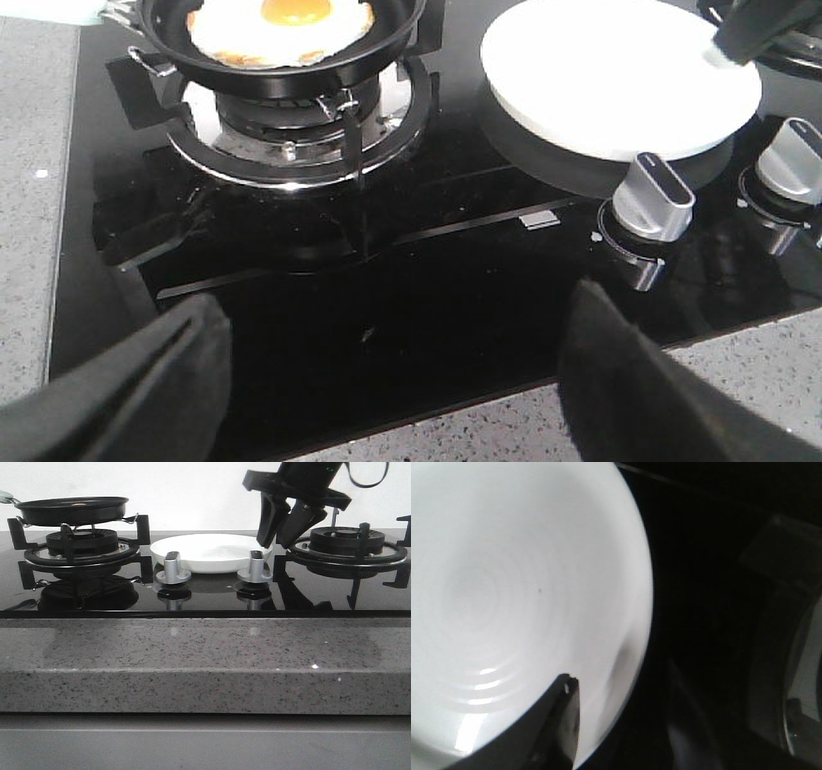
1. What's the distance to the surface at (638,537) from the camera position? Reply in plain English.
The depth is 128 millimetres.
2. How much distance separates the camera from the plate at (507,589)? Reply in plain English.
154 millimetres.
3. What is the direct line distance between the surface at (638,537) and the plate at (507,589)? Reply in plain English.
I'd say 69 millimetres.
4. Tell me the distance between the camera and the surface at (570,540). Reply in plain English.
Close to 146 millimetres.
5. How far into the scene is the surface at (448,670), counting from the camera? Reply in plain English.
Close to 158 millimetres.
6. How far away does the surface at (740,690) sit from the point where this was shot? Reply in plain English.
Around 128 millimetres.
